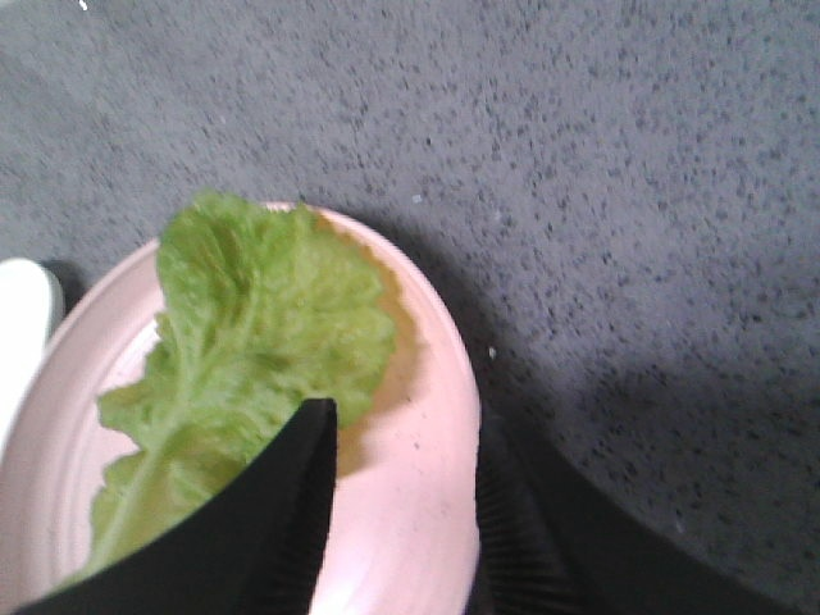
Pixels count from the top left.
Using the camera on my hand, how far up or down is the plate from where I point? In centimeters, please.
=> Down by 7.4 cm
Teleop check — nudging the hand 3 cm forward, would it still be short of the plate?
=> Yes
